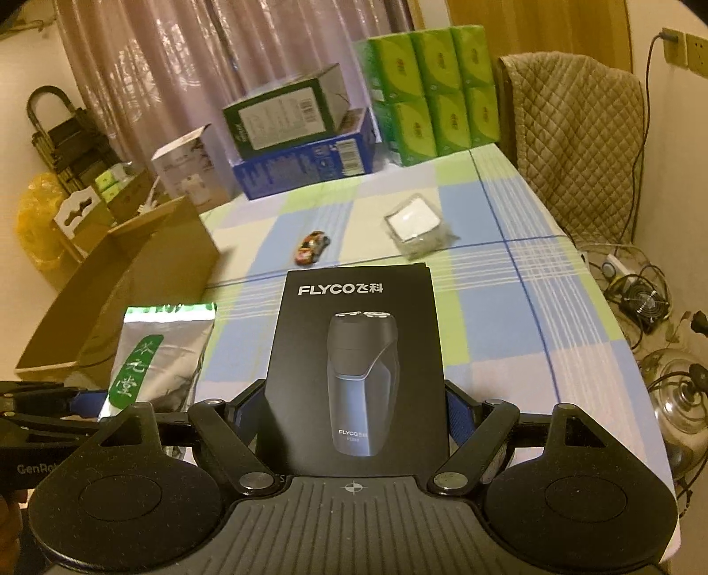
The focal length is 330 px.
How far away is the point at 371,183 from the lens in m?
0.586

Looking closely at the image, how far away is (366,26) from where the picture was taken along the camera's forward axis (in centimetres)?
106.2

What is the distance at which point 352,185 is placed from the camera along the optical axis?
59.7 centimetres

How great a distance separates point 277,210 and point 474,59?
49.6cm

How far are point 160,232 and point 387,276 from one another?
14.62 inches

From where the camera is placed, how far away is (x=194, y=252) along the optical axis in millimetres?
467

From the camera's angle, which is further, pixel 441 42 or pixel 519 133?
pixel 519 133

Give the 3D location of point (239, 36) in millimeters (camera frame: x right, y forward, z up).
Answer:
(-536, 1095, 1264)

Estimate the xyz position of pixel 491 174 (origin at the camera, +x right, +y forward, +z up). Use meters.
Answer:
(0.240, 0.512, 0.229)

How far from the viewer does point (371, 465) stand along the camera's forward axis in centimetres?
10.6

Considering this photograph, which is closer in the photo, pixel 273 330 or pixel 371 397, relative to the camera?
pixel 371 397

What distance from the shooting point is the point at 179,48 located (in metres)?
1.110

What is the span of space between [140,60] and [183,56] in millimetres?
286

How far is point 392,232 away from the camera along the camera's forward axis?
42.2 centimetres

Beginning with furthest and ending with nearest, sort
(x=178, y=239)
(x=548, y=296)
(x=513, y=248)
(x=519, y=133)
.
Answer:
(x=519, y=133) → (x=178, y=239) → (x=513, y=248) → (x=548, y=296)

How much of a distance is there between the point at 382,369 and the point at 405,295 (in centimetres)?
3.7

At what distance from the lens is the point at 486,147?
592mm

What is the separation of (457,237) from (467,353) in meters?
0.186

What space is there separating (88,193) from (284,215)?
58.04 inches

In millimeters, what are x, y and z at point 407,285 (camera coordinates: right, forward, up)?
(24, 149, 9)

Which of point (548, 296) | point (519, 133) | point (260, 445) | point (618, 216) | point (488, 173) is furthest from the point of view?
point (618, 216)

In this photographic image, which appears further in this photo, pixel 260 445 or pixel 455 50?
pixel 455 50

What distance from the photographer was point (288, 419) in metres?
0.118
